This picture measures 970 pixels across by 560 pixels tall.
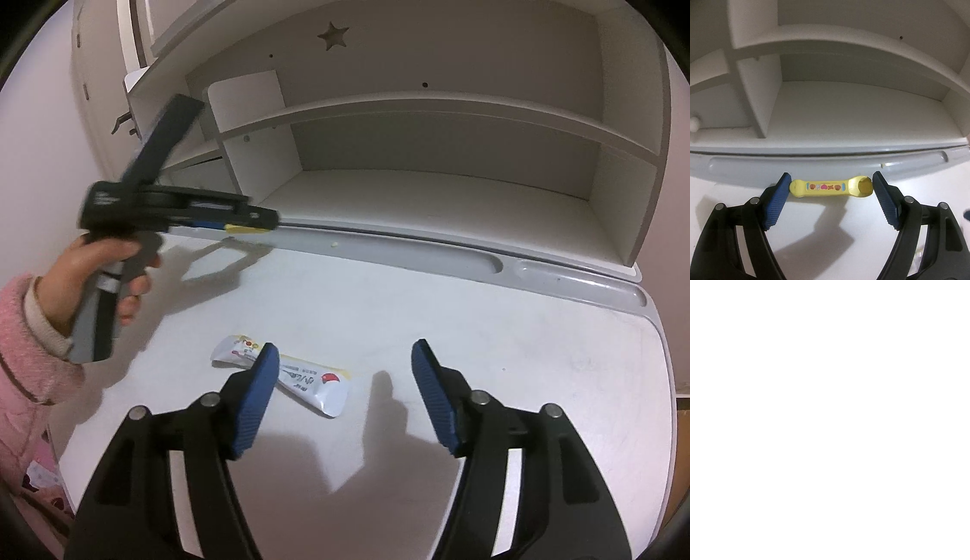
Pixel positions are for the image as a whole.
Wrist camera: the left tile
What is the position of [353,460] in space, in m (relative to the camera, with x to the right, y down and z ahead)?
(0.004, 0.092, 0.116)

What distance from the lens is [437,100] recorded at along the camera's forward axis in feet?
0.546

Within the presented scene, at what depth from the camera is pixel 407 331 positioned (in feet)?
0.561

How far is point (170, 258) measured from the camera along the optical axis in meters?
0.317

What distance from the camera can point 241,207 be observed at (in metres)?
0.205

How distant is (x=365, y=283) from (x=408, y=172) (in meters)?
0.245

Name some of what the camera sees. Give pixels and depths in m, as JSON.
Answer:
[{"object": "white sachet", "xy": [301, 379], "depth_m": 0.152}]

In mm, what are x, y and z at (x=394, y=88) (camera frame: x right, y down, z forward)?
(66, -263, 284)

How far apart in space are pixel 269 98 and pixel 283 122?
0.514 ft

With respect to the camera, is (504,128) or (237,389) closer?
(237,389)

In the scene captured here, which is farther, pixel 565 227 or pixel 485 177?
pixel 485 177

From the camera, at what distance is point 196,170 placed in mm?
374

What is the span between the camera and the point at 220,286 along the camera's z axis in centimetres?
24.6

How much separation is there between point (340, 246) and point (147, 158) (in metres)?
0.196

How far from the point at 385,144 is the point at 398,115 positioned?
52 mm

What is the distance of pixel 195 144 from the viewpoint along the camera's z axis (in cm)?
46.7

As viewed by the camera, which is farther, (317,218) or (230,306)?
(317,218)

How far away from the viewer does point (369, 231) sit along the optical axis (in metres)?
0.270
